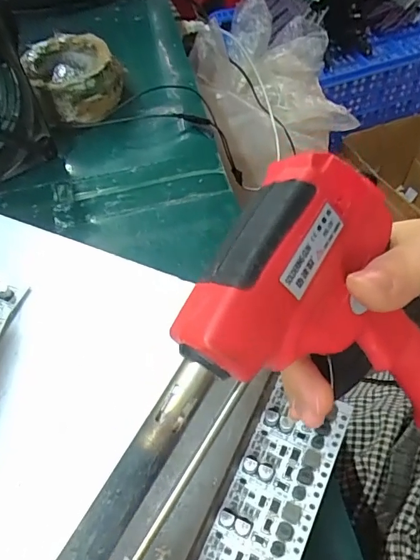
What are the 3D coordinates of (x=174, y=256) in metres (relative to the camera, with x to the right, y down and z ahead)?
(-0.025, -0.016, 0.319)

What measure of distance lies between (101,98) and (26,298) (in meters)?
0.208

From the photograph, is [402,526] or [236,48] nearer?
[402,526]

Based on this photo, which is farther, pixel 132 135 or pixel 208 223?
pixel 132 135

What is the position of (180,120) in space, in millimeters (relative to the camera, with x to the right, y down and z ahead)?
(-25, -134, 389)

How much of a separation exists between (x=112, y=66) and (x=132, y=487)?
36.4 cm

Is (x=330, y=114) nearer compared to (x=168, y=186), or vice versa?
(x=168, y=186)

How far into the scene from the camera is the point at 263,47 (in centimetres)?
75.6

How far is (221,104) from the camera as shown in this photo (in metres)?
0.625

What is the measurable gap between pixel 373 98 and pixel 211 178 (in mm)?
845

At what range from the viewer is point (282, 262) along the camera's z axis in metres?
0.145

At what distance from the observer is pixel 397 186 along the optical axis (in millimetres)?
1203

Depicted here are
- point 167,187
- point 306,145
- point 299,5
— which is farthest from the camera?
point 299,5

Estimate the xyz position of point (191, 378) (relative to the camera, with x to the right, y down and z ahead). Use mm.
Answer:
(-6, 31, 141)

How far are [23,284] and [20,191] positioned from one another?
0.416ft

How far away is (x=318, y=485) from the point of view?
191 mm

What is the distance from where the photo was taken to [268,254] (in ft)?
0.468

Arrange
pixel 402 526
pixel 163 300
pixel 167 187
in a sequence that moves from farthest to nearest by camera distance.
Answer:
pixel 167 187 → pixel 402 526 → pixel 163 300

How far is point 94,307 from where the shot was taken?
25.7 centimetres

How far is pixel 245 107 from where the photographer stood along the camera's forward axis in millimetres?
636

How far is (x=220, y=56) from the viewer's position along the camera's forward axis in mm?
667

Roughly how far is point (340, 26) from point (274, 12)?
0.143 m

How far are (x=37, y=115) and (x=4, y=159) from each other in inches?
1.79
